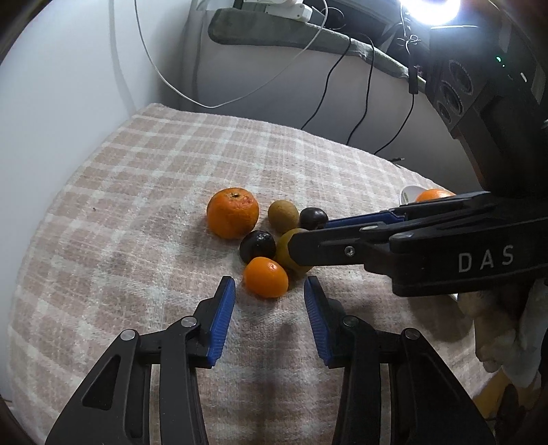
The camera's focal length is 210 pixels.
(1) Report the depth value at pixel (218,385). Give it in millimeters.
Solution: 89 mm
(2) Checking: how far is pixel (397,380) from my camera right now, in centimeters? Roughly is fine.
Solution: 5 cm
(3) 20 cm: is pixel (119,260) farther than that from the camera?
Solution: no
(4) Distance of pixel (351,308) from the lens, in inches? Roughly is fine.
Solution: 5 in
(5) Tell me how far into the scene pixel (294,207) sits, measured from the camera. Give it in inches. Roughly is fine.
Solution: 7 in
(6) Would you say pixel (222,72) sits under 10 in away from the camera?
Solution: no
